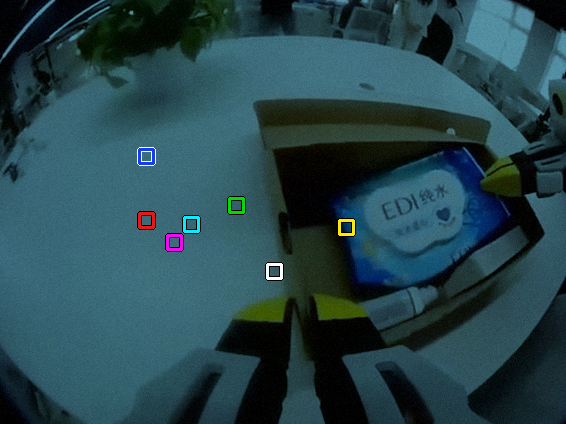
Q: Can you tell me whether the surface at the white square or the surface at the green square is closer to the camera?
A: the surface at the white square
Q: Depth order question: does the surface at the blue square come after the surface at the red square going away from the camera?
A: yes
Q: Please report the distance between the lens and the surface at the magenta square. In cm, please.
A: 22.4 cm
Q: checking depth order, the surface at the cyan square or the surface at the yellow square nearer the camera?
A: the surface at the yellow square
